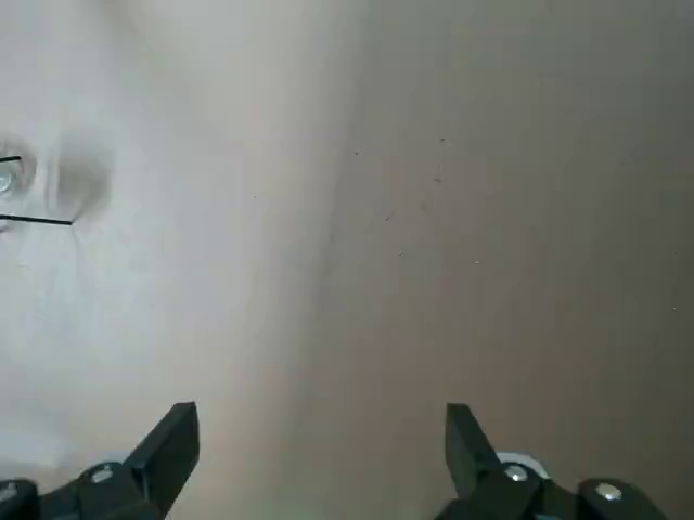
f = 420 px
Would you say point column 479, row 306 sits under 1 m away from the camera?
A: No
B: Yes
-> B
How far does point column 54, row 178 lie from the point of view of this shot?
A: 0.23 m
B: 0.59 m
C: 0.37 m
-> B
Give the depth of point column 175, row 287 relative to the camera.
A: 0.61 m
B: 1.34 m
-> A
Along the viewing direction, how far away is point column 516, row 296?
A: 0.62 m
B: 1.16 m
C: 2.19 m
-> A
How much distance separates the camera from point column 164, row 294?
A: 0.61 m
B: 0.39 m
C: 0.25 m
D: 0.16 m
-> A
